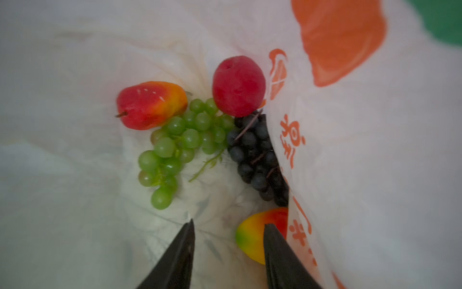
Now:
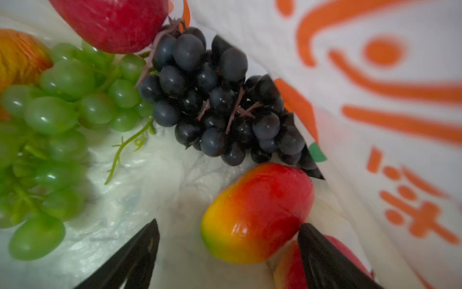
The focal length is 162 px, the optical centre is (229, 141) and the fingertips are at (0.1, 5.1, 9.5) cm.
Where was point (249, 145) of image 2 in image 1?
[277, 192]
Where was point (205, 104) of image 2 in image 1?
[259, 157]
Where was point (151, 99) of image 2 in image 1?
[231, 143]
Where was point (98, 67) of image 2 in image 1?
[211, 117]
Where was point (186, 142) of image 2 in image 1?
[243, 175]
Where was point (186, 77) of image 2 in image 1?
[257, 140]
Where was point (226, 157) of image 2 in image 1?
[262, 193]
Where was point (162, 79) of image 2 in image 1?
[244, 137]
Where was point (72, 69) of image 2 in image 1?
[206, 117]
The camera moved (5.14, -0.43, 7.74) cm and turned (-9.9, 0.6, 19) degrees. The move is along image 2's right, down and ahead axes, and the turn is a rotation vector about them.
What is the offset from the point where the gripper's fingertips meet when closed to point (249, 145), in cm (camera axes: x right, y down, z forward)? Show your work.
Same point in image 1: (277, 192)
Lens distortion: small
Without the rotation = (277, 192) rotated by (9.9, -0.6, -19) degrees = (283, 146)
Shift in x = 283 − 249 = 34 px
Pixels from centre = 283 − 229 = 54 px
Depth = (focal length × move right − pixels from centre × move ahead) / shift = (162 × 5.14 − 54 × 7.74) / 34 = (832.68 − 417.96) / 34 = 414.72 / 34 = 12.2 cm
Right of the camera = (x − centre x) × depth / focal length = (249 − 229) × 12.2 / 162 = 1.5 cm
Down from the camera = (y − centre y) × depth / focal length = (145 − 141) × 12.2 / 162 = 0.3 cm
Offset = (right, down, depth) − fingertips = (1.5, 0.3, 12.2) − (0.1, 5.1, 9.5) = (1.4, -4.8, 2.7) cm
Would the fingertips close on that exact spot? no
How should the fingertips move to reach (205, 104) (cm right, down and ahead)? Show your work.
Same point in image 1: (259, 157)
Lens distortion: small
Without the rotation = (259, 157) rotated by (9.9, -0.6, -19) degrees = (256, 119)
Shift in x = 256 − 205 = 51 px
Pixels from centre = 256 − 229 = 27 px
Depth = (focal length × move right − pixels from centre × move ahead) / shift = (162 × 5.14 − 27 × 7.74) / 51 = (832.68 − 208.98) / 51 = 623.7 / 51 = 12.2 cm
Right of the camera ≈ -1.7 cm
Down from the camera ≈ -2.6 cm
Offset = (right, down, depth) − fingertips = (-1.7, -2.6, 12.2) − (0.1, 5.1, 9.5) = (-1.8, -7.7, 2.7) cm
Would the fingertips close on that exact spot? no
